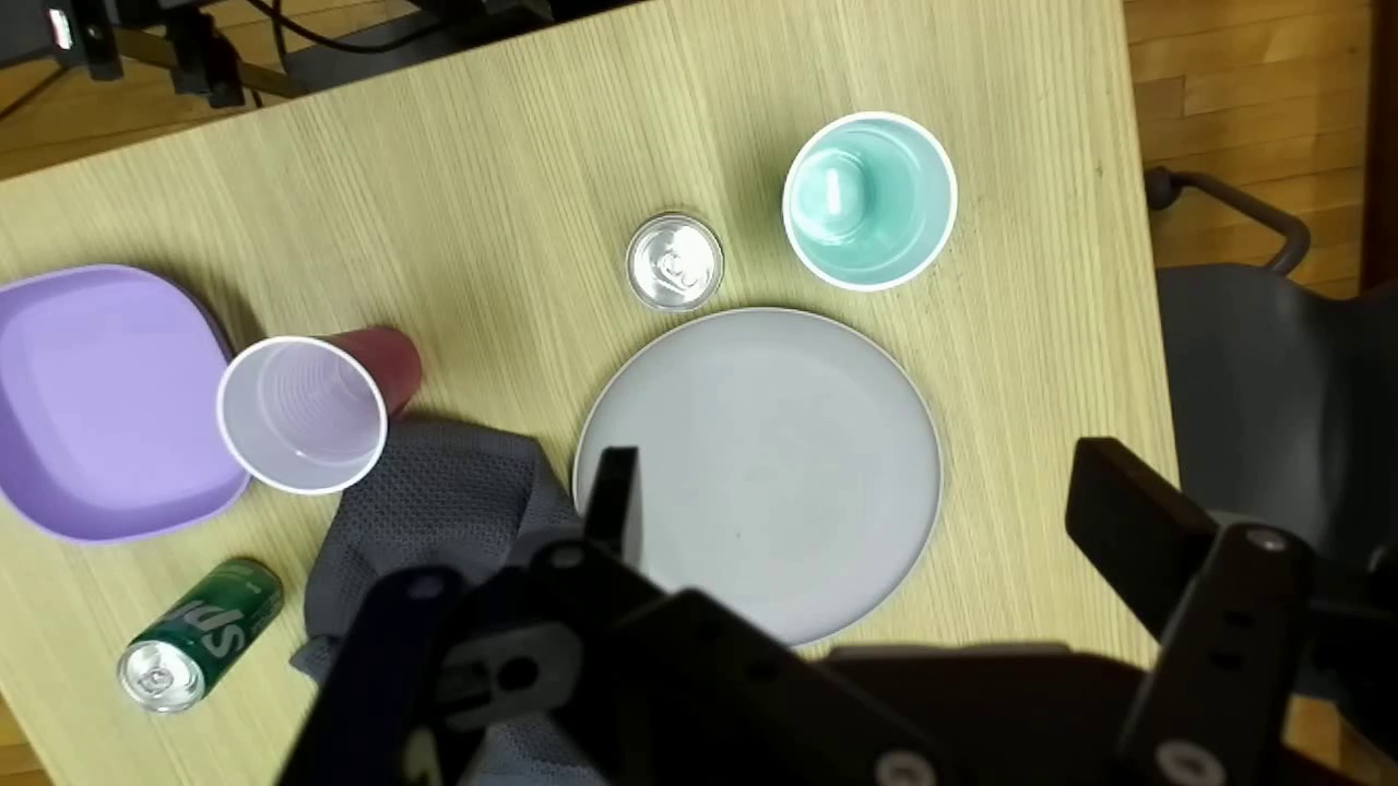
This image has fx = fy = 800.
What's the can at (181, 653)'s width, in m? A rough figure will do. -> ~0.05 m
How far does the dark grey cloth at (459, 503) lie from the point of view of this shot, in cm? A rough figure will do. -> ~55 cm
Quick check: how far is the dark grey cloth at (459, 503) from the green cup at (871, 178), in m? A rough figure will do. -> ~0.36 m
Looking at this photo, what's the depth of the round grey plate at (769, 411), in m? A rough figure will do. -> ~0.57 m
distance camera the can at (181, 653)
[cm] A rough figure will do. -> ~49 cm
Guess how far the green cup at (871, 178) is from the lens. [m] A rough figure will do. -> ~0.53 m
